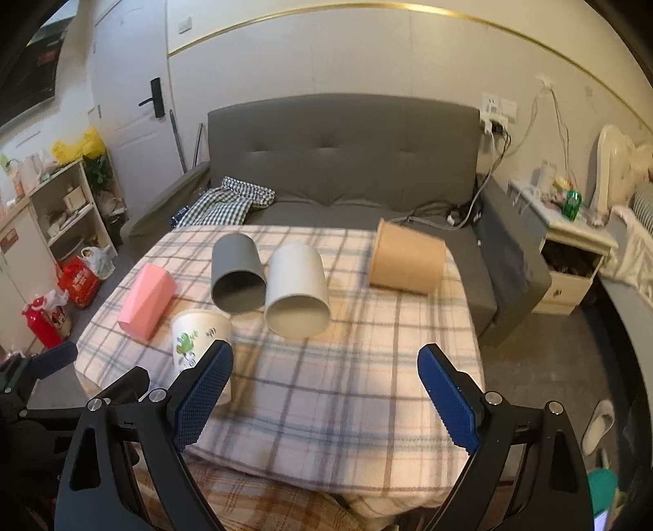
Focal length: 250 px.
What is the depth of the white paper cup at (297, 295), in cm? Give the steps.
Real span ≈ 11.1 cm
Opposite edges: (297, 242), (297, 338)
Span in the image = 338 − 242 = 96 px
Distance = focal length × real span / span in the image = 250 × 11.1 / 96 = 28.9 cm
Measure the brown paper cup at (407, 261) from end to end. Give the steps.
Real span ≈ 7.5 cm
Opposite edges: (401, 290), (414, 230)
Span in the image = √((414 − 401)² + (290 − 230)²) = 61 px
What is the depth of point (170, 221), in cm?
87.3
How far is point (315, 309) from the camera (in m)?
0.277
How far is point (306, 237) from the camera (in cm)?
42.8
